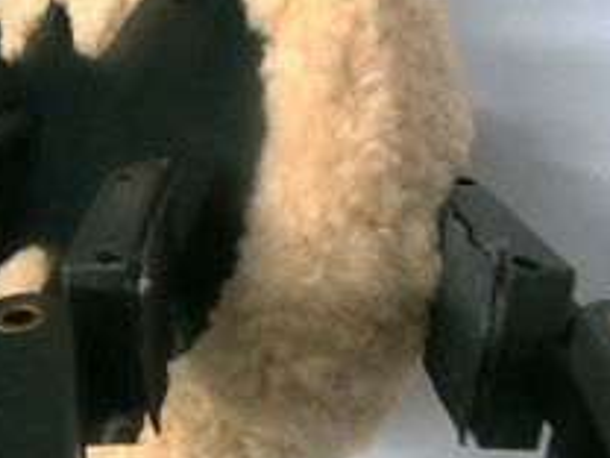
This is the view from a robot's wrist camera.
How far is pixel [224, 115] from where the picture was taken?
About 10.1 cm
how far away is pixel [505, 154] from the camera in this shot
About 15.2 cm
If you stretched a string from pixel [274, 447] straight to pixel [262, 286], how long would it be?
About 2.2 cm
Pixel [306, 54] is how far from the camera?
About 8.7 cm
